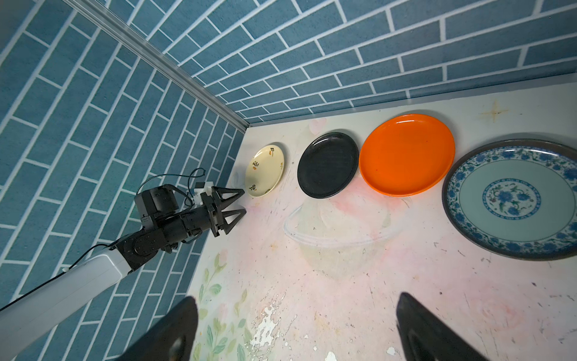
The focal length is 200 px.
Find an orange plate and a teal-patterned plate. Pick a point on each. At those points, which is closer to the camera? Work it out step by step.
Orange plate: pixel (407, 151), depth ≈ 37.0 cm
Teal-patterned plate: pixel (509, 187), depth ≈ 27.7 cm
Depths: 27.7 < 37.0
Answer: teal-patterned plate
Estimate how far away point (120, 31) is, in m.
0.49
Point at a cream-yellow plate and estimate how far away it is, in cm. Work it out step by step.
Position in the image: (265, 167)
Edges: (252, 195), (276, 146)
Apparent size = sqrt((276 - 252)^2 + (195 - 146)^2) = 55 px
Real size ≈ 15.3 cm
Distance from the camera = focal length * real size / apparent size = 200 * 15.3 / 55 = 55.6 cm
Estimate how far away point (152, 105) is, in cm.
56.8
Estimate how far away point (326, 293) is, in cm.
38.1
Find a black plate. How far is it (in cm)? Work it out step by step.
Position in the image: (329, 159)
Edges: (302, 190), (352, 140)
Apparent size = sqrt((352 - 302)^2 + (190 - 140)^2) = 71 px
Real size ≈ 15.0 cm
Distance from the camera = focal length * real size / apparent size = 200 * 15.0 / 71 = 42.3 cm
